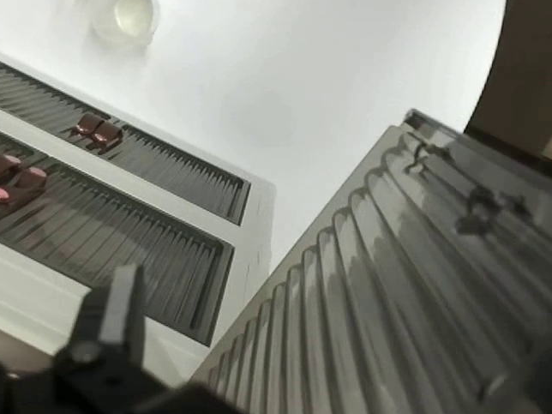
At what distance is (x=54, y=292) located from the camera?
0.36m

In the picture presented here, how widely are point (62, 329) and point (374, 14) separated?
668mm

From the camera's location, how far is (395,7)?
86.7cm

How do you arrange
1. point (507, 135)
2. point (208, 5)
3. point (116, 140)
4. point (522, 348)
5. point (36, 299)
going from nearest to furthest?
point (522, 348), point (36, 299), point (116, 140), point (208, 5), point (507, 135)

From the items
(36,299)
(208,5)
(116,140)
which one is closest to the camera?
(36,299)

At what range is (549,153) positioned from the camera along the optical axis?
4.063ft

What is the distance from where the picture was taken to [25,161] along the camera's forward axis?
1.798 feet

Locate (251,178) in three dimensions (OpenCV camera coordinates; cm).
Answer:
(-3.6, -4.0, 89.2)

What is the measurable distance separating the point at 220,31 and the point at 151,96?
0.14 metres

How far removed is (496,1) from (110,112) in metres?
0.53

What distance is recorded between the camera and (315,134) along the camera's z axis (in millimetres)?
909

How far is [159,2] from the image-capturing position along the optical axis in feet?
2.77

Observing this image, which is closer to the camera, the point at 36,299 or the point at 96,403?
the point at 96,403

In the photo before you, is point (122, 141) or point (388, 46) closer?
point (122, 141)

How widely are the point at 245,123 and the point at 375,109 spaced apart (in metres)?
0.18

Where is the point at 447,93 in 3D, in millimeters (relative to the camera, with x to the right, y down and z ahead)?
(228, -153, 893)

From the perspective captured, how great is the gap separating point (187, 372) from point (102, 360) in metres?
0.26

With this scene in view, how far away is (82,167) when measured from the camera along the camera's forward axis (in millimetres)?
599

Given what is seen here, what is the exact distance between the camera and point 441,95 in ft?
2.93

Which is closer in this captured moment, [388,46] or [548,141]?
[388,46]

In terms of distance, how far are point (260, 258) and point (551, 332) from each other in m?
0.49

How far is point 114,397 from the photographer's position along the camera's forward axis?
3.97 inches

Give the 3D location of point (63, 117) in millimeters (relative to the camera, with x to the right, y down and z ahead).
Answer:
(-259, -109, 744)
